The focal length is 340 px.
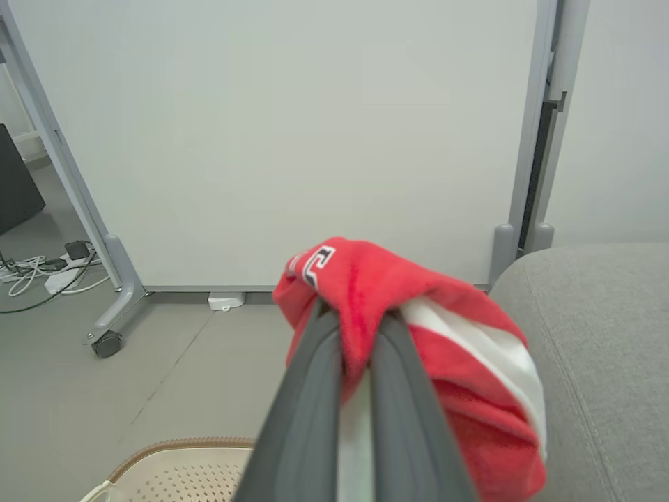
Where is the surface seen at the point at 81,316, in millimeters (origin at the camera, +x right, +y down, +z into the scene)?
(-718, 188, 999)

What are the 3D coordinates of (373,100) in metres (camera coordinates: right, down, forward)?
(0.070, -0.274, 0.611)

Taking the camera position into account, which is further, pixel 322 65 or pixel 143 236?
pixel 143 236

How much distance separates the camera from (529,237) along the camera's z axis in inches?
27.58

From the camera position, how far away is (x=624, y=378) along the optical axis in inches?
9.69

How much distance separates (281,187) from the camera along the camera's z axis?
734 millimetres

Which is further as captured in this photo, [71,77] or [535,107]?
[71,77]

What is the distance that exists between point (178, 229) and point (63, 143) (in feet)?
0.981

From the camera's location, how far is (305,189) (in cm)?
72.6

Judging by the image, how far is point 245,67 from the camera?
619 millimetres

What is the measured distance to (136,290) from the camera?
943mm

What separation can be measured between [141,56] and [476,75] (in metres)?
0.608

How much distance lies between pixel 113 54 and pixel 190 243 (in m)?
0.415

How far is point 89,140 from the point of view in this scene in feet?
2.464

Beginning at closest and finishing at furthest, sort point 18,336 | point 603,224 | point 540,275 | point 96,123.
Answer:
point 540,275
point 603,224
point 96,123
point 18,336

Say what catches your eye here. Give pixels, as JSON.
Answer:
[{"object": "garment", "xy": [417, 306]}]

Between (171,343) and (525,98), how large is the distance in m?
0.934

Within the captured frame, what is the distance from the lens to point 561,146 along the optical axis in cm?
59.1
